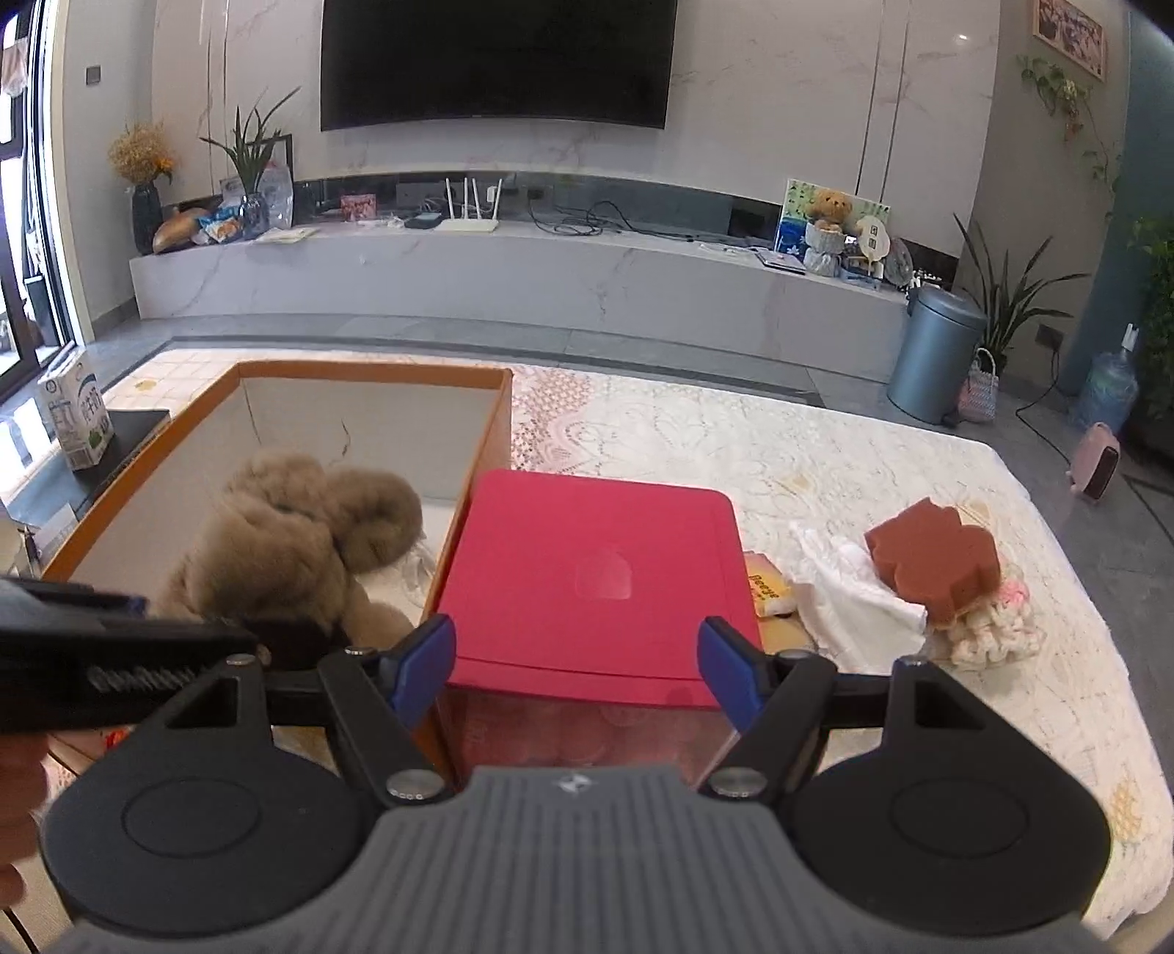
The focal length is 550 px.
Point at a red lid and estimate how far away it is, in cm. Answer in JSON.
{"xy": [580, 588], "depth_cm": 18.7}
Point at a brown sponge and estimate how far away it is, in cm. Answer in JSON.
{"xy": [939, 564], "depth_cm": 28.3}
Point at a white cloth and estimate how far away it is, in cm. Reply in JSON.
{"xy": [858, 621], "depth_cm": 28.2}
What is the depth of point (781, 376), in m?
1.498
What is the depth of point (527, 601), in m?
0.180
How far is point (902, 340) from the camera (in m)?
1.466
